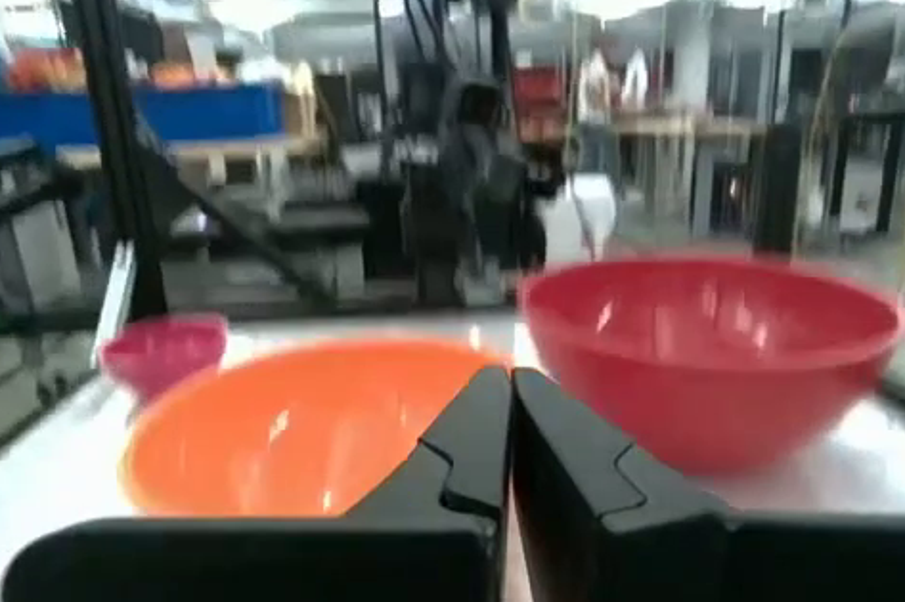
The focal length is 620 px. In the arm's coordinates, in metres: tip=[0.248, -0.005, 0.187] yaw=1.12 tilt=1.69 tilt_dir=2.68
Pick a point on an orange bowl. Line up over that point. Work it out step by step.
Orange bowl: at (278, 436)
Spot straight below the gripper: below the image
Offset right in the image ≈ -0.117 m
Offset up in the image ≈ 0.254 m
Image right, in the arm's axes = (cos(yaw), sin(yaw)) = (cos(1.12), sin(1.12)) = (0.436, 0.900)
Image up, in the arm's axes = (-sin(yaw), cos(yaw)) = (-0.900, 0.436)
Move = offset right * image right + offset up * image up = -0.117 * (0.436, 0.900) + 0.254 * (-0.900, 0.436) = (-0.280, 0.005) m
Goal = tip + move = (0.248, -0.005) + (-0.280, 0.005) = (-0.032, 0.000) m
Length of the move = sqrt((-0.280)^2 + 0.005^2) = 0.280 m
Lined up before moving (within 0.02 m)? 0.280 >= 0.02, so no
